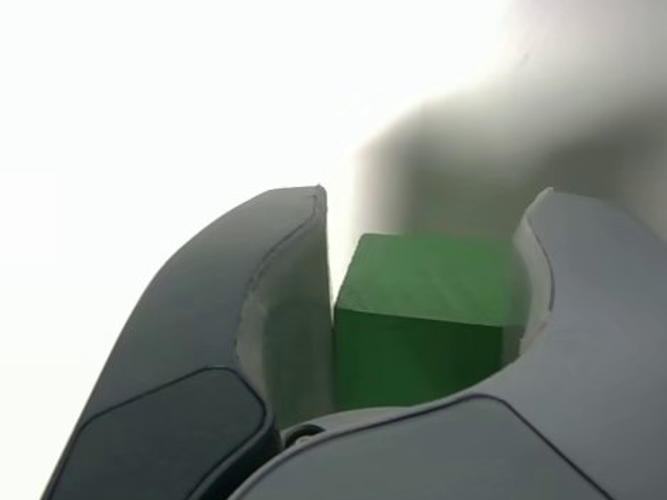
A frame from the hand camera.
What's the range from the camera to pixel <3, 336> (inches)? From the lens, pixel <3, 336> is about 11.2 in away.
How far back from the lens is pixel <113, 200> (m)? From the lens, pixel <113, 200> is about 0.225 m away.
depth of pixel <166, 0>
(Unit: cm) Pixel <166, 0> is at a depth of 18.0 cm.
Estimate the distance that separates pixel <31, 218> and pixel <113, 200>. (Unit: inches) Going straight from pixel <31, 218> to pixel <113, 200> covers 1.8 in.
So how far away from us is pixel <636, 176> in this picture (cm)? The distance between the lens and pixel <636, 176> is 17.2 cm.
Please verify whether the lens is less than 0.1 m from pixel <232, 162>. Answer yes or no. no
